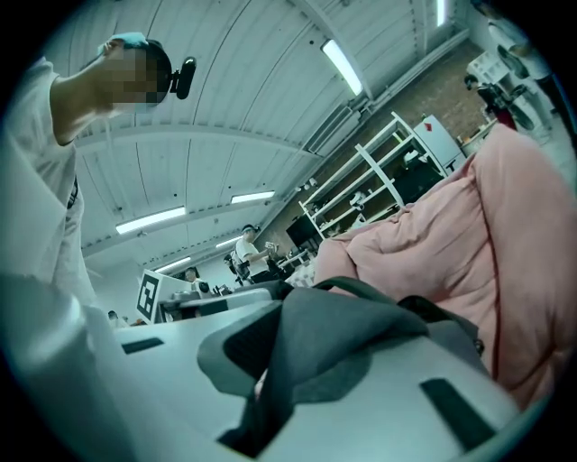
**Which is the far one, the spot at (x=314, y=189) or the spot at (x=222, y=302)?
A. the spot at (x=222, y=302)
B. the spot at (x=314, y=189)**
B.

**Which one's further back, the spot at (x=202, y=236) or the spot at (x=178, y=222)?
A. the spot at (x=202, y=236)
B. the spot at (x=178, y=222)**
A.

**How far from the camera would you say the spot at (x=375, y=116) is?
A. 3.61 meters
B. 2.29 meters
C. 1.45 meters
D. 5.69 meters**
B.

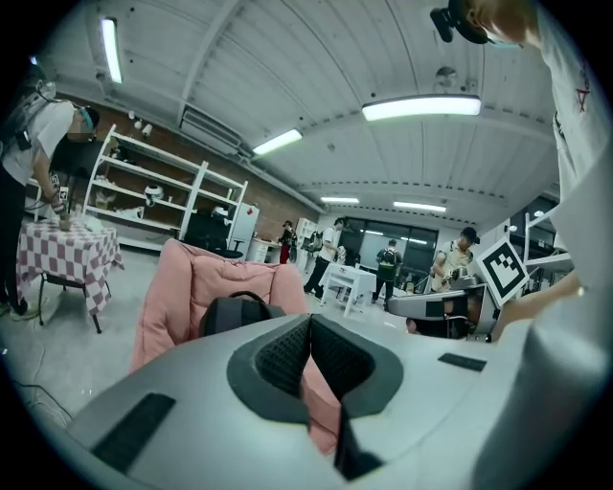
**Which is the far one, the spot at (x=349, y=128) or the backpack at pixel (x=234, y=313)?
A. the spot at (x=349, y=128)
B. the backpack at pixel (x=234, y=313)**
A.

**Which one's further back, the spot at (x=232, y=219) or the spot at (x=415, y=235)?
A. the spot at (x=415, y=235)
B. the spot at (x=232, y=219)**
A.

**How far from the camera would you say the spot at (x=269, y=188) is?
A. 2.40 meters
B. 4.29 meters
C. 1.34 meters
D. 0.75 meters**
B.

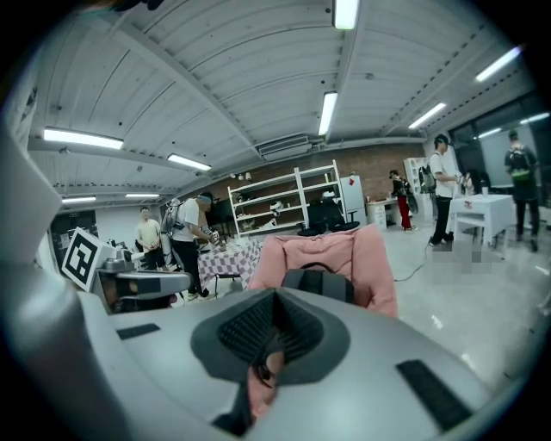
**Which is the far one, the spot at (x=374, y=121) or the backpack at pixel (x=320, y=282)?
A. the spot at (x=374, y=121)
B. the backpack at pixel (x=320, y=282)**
A.

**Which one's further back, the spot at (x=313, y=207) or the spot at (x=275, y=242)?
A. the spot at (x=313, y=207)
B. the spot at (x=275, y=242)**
A.

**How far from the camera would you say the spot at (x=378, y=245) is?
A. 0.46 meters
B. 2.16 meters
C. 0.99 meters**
A.

